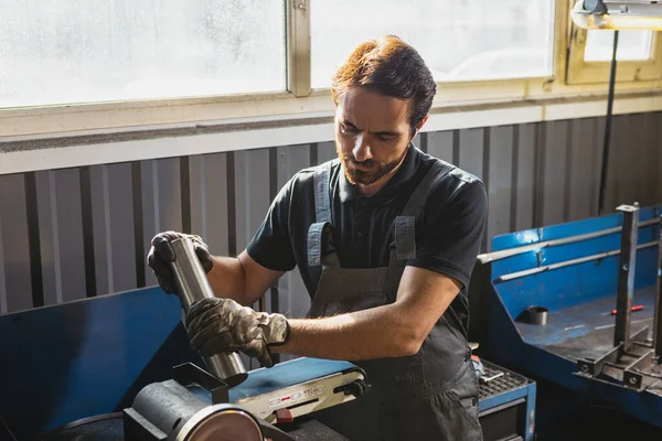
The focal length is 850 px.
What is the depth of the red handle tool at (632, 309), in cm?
341.3
